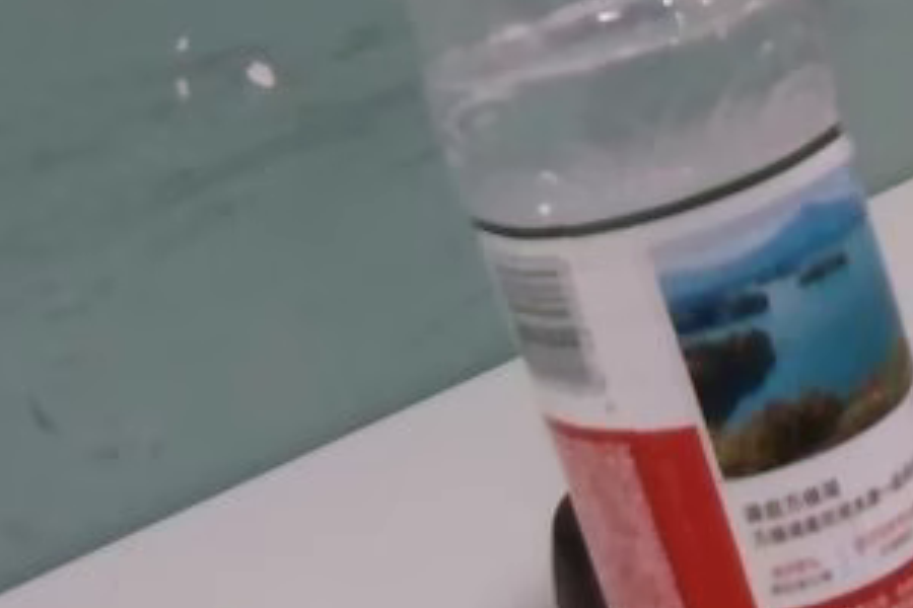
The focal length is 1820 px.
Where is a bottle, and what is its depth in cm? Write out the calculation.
Pixel: (631, 95)
Edges: (470, 211), (834, 101)
Apparent size = √((834 − 470)² + (211 − 101)²) = 380 px
True size ≈ 6.0 cm
Distance = focal length × true size ÷ apparent size = 1820 × 6.0 ÷ 380 = 28.7 cm
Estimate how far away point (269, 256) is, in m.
0.598
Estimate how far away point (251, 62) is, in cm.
58.8
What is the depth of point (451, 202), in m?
0.616
